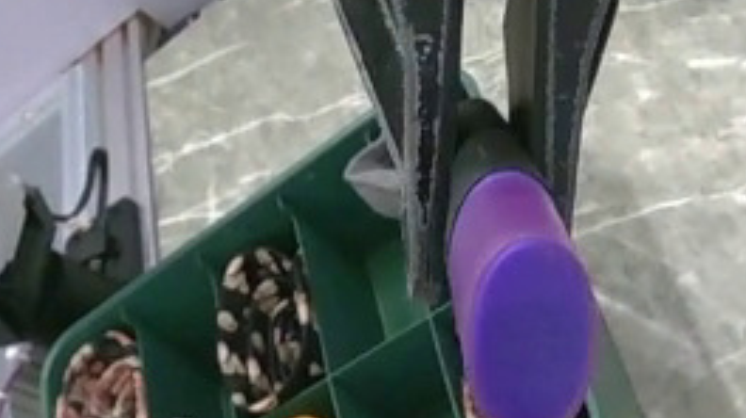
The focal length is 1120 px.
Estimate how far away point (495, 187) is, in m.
0.152
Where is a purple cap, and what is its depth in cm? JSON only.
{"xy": [527, 312], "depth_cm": 12.8}
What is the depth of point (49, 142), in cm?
91.9
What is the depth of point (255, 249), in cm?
59.5
